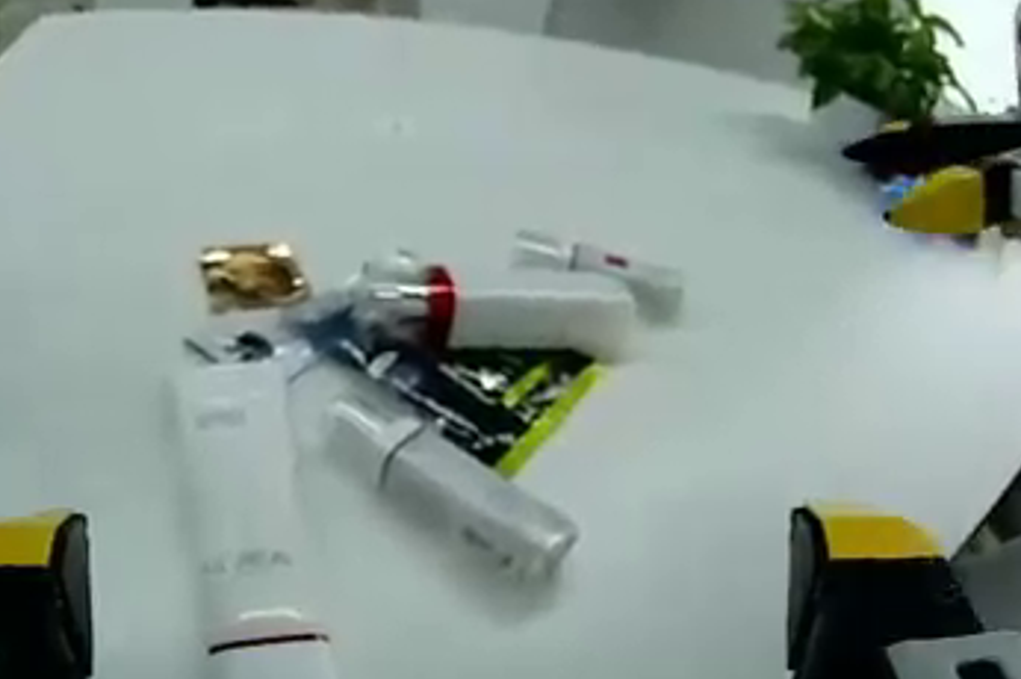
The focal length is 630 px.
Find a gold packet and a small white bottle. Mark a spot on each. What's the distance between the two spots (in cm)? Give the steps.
Gold packet: at (246, 276), depth: about 38.1 cm
Small white bottle: at (382, 441), depth: about 25.8 cm
Offset in the image plane: about 11.3 cm
Depth offset = 38.1 - 25.8 = 12.3 cm
Distance = sqrt(offset in the image plane^2 + depth offset^2) = sqrt(11.3^2 + 12.3^2) = 16.7 cm
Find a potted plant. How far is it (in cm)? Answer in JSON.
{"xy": [869, 48], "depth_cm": 82.6}
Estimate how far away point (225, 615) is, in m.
0.175
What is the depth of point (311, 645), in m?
0.171
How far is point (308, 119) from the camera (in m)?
0.619
